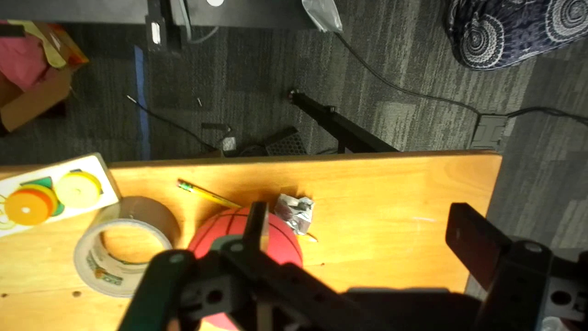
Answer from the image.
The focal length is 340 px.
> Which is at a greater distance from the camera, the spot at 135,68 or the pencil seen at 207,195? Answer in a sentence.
Comparing the pencil seen at 207,195 and the spot at 135,68, the more distant object is the spot at 135,68.
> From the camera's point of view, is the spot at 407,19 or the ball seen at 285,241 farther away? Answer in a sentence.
Of the ball seen at 285,241 and the spot at 407,19, the more distant from the viewpoint is the spot at 407,19.
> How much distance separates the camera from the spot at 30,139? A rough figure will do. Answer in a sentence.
In camera coordinates, the spot at 30,139 has a depth of 49 inches.
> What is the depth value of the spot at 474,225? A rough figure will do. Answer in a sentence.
In this image, the depth of the spot at 474,225 is roughly 5 inches.
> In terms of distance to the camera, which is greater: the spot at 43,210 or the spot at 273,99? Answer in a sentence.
Comparing how far the spot at 43,210 and the spot at 273,99 are from the camera, the farther is the spot at 273,99.
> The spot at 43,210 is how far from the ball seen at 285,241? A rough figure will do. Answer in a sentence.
The actual distance between the ball seen at 285,241 and the spot at 43,210 is close to 9 inches.
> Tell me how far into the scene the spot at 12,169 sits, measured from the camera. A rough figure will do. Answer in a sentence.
Looking through the camera, the spot at 12,169 is about 13 inches away.
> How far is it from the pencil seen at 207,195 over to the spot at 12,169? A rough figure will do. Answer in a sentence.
The segment joining the pencil seen at 207,195 and the spot at 12,169 has a length of 8 inches.
